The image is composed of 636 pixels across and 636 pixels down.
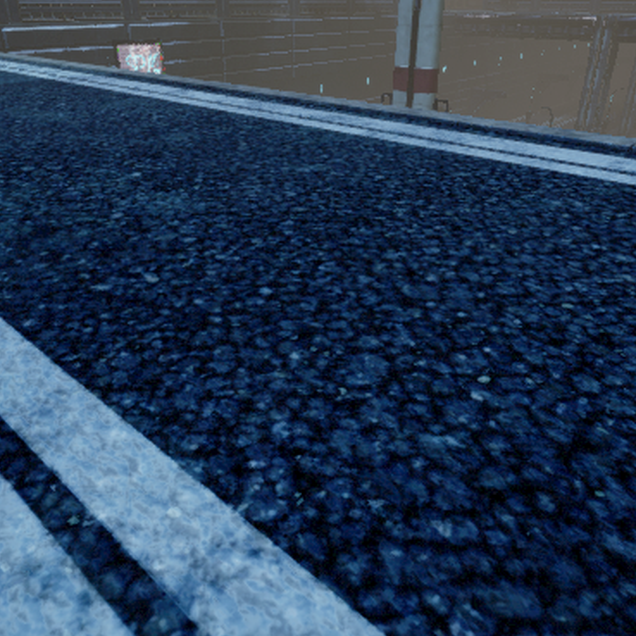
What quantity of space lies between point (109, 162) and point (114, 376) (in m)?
2.20

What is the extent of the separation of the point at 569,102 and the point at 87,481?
88938mm

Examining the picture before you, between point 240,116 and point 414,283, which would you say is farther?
point 240,116

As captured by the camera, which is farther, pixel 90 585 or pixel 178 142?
pixel 178 142

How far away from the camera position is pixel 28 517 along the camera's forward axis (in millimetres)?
1075

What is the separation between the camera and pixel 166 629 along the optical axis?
2.97ft

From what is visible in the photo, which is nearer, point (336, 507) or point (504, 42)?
point (336, 507)

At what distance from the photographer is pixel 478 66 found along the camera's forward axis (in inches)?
2148

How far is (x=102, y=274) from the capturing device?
1.94 metres

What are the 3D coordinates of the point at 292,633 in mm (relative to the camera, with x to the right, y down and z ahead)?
(-40, 476, 902)

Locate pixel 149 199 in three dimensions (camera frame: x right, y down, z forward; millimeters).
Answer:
(-828, -594, 2646)

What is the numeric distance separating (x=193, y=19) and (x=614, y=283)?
3270cm

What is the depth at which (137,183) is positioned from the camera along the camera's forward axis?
286 centimetres

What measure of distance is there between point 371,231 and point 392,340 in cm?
82

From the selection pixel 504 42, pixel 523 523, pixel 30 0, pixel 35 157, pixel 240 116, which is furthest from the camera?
pixel 504 42

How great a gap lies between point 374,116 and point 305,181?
2.09 meters

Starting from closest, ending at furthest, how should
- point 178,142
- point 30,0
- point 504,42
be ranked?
point 178,142 → point 30,0 → point 504,42

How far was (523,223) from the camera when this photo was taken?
7.84 feet

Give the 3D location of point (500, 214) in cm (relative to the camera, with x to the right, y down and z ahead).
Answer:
(83, -48, 248)

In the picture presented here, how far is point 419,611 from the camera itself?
933 millimetres

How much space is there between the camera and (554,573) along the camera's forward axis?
0.99 m

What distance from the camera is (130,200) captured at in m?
2.62

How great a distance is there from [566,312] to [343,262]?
766 mm
